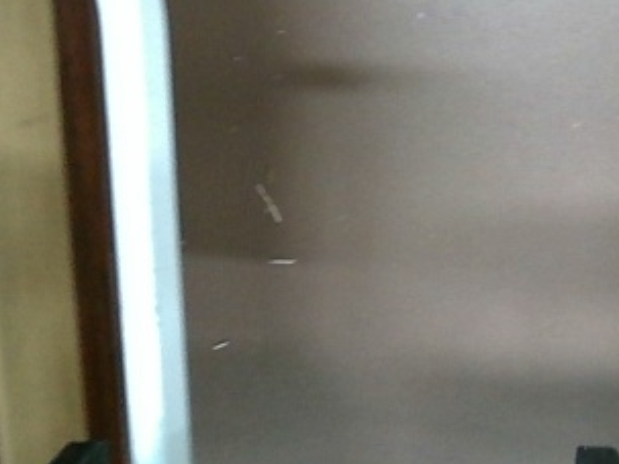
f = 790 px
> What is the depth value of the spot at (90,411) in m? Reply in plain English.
0.179 m, roughly.
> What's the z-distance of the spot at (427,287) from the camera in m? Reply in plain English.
0.306 m from the camera.
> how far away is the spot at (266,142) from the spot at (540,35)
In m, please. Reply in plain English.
My estimate is 0.113 m.
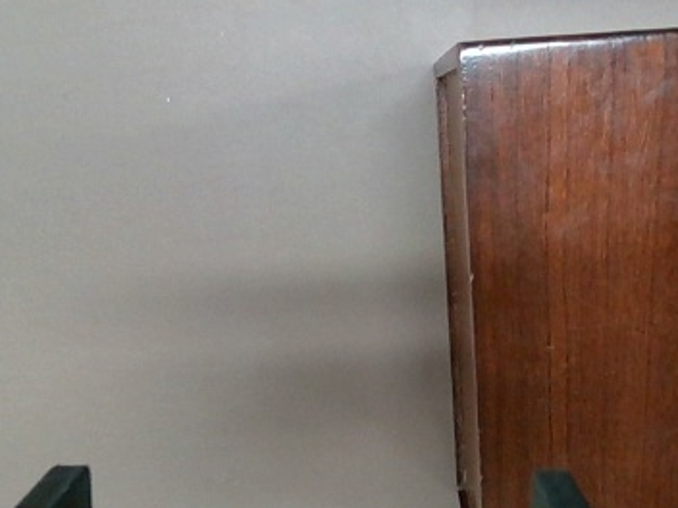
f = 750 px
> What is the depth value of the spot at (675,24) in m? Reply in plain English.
0.529 m, roughly.
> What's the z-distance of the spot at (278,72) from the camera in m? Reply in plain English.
0.554 m from the camera.
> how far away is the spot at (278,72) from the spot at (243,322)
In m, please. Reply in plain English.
My estimate is 0.196 m.
